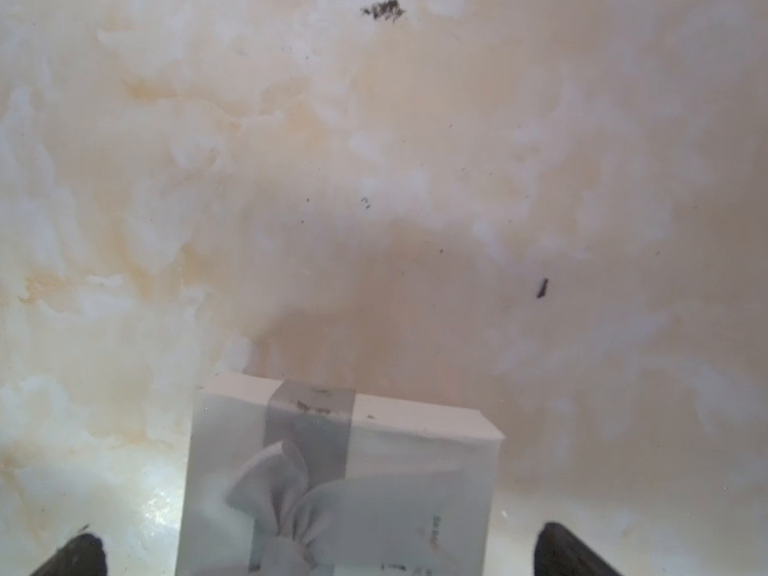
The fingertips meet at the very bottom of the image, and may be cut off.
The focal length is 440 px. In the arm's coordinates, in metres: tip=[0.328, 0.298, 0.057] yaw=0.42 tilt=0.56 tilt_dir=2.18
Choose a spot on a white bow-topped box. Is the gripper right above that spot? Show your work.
White bow-topped box: pixel (333, 538)
Where the gripper would land: (324, 549)
Offset right in the picture: about 0.002 m
Offset up in the picture: about 0.002 m
Picture right, in the arm's axes = (cos(yaw), sin(yaw)) = (cos(0.42), sin(0.42)) = (0.913, 0.408)
Picture up, in the arm's axes = (-sin(yaw), cos(yaw)) = (-0.408, 0.913)
Move = offset right * picture right + offset up * picture up = 0.002 * (0.913, 0.408) + 0.002 * (-0.408, 0.913) = (0.001, 0.003) m
Goal = tip + move = (0.328, 0.298) + (0.001, 0.003) = (0.329, 0.301) m
Distance to move = sqrt(0.001^2 + 0.003^2) = 0.003 m
Lined up (within 0.02 m)? 0.003 < 0.02, so yes
